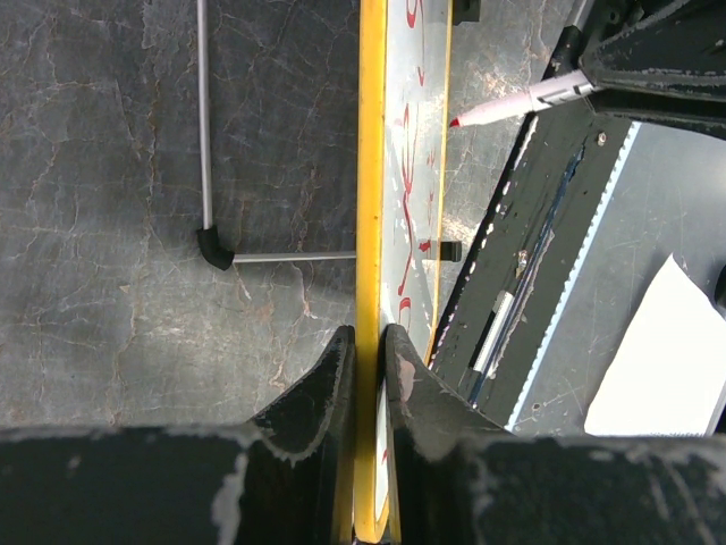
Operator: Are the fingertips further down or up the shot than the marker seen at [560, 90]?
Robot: down
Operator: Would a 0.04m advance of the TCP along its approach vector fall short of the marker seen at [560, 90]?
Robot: yes
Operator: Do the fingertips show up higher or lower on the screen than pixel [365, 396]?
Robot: higher
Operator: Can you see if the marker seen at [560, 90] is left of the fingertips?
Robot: no
